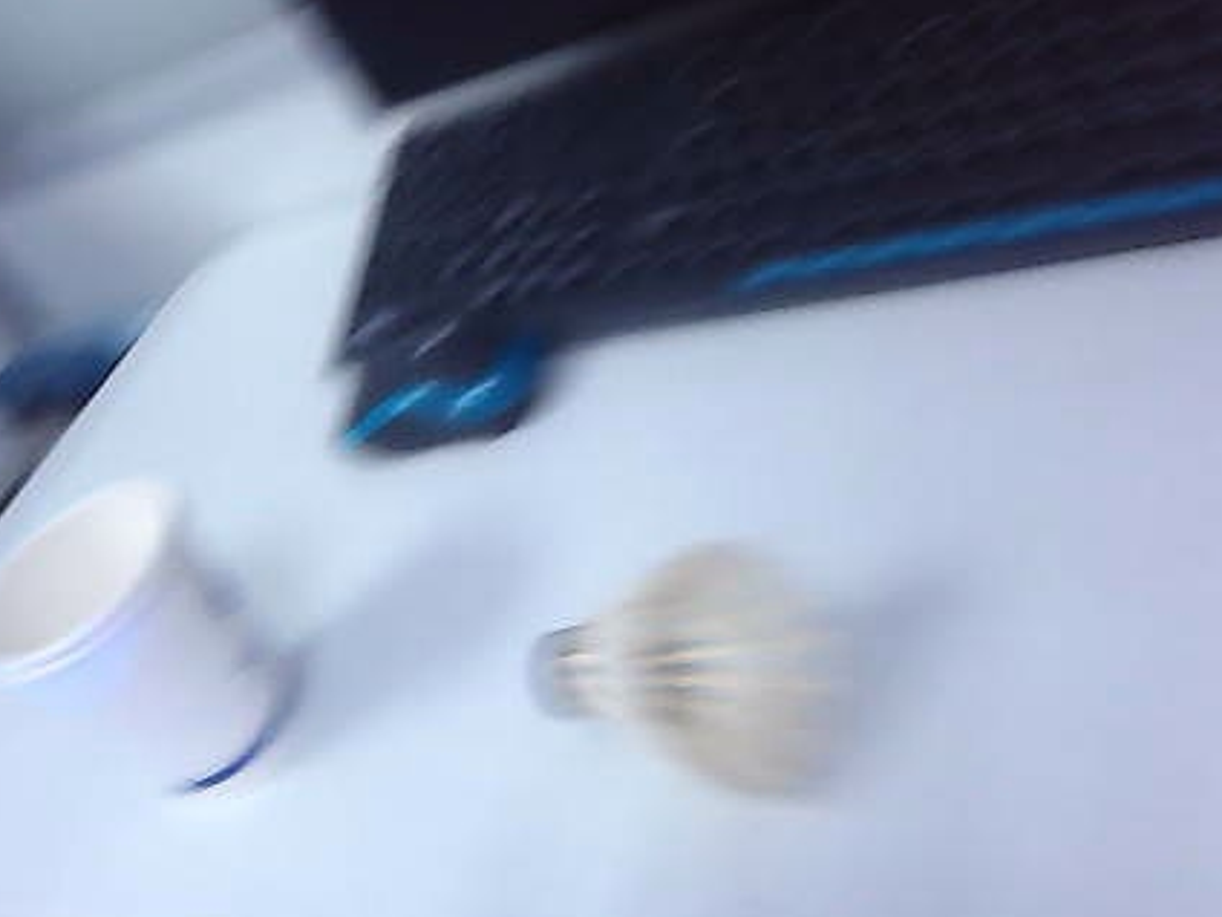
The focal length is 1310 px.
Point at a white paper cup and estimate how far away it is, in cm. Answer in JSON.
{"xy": [131, 635], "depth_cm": 38.1}
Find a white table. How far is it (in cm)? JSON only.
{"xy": [1096, 534], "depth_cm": 33.7}
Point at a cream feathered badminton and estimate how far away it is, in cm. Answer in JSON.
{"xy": [707, 664], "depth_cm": 35.5}
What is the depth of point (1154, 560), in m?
0.322
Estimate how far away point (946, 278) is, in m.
0.434
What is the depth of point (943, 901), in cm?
28.8
